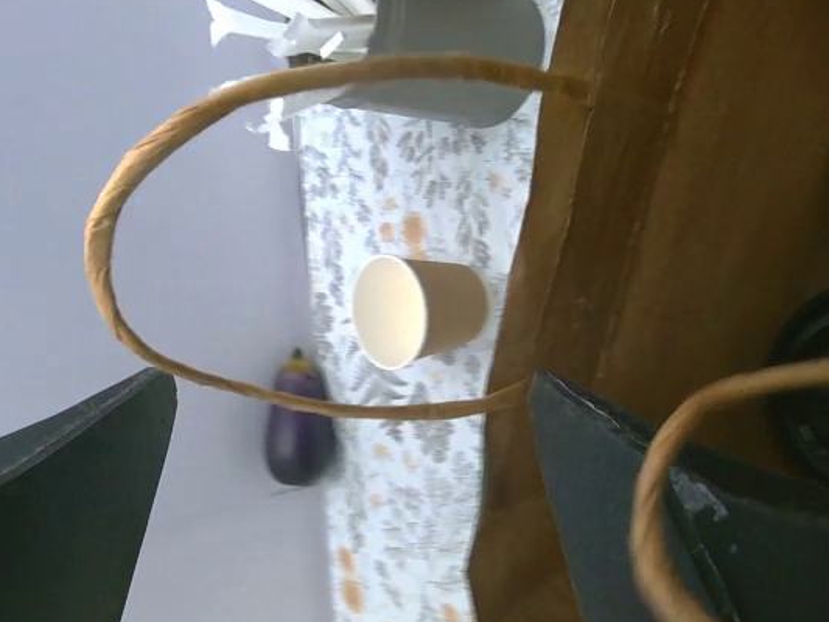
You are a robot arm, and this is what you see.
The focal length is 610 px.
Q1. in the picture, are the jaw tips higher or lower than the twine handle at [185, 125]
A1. lower

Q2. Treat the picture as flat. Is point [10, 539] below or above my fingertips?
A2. below

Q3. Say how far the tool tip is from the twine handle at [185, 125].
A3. 0.08 m

